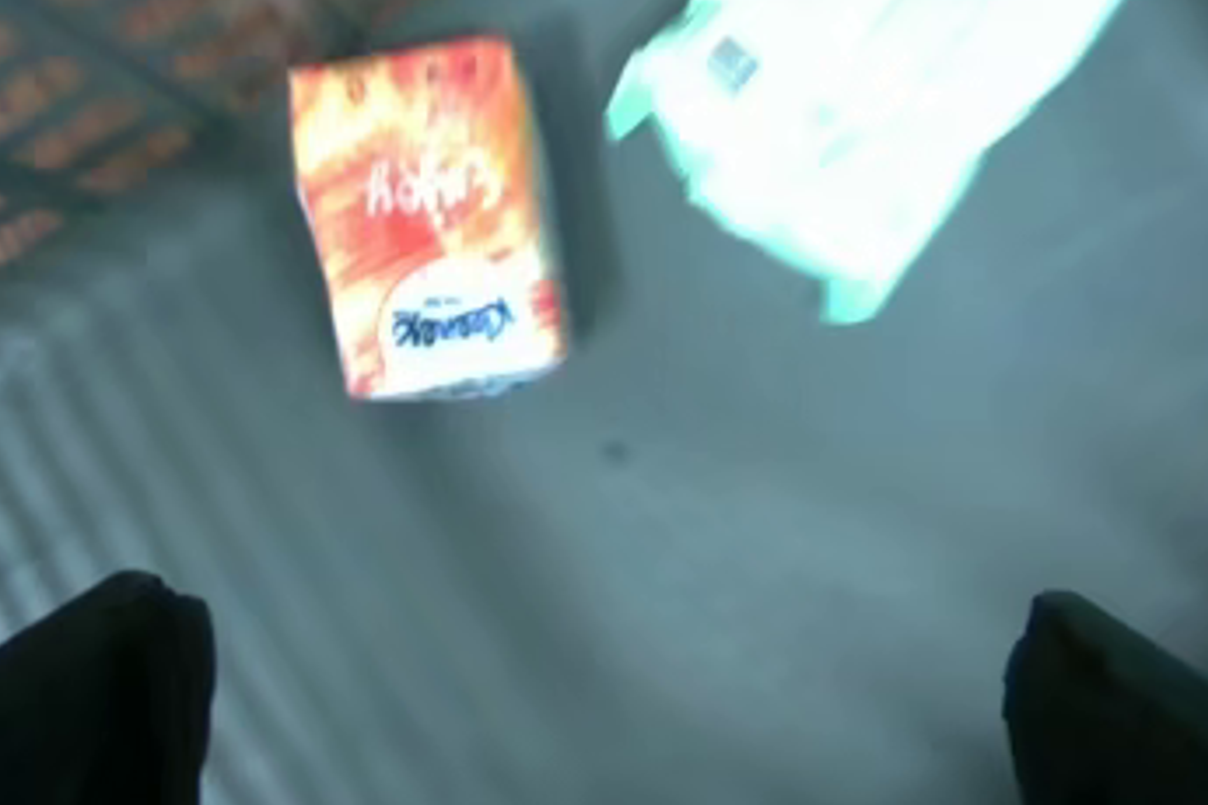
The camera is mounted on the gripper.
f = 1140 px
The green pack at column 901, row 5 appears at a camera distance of 25.3 cm.
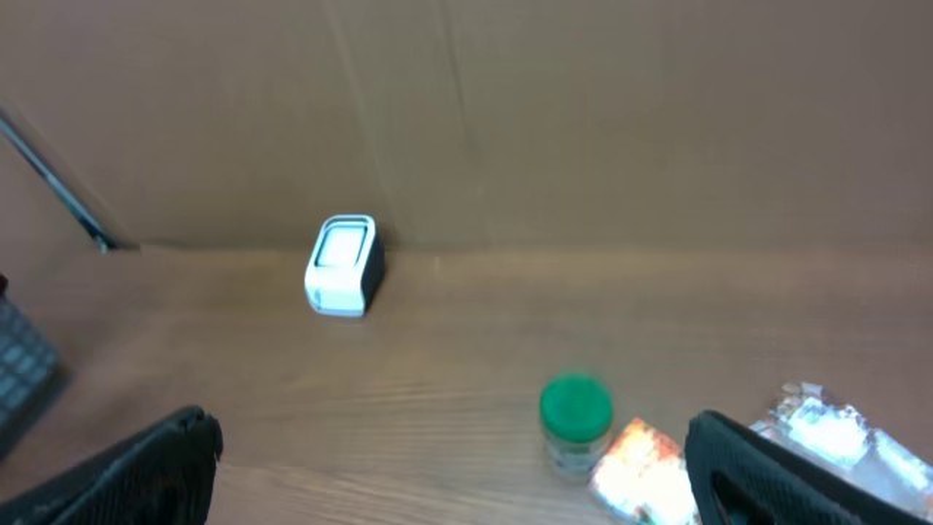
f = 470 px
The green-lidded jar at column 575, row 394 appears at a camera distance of 43.4 cm.
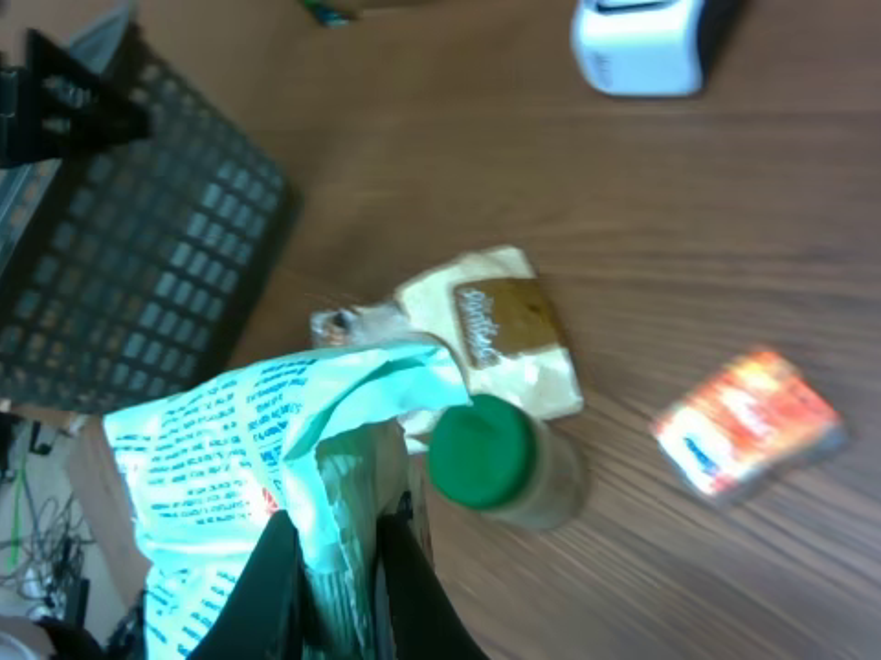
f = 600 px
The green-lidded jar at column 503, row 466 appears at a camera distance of 32.5 cm.
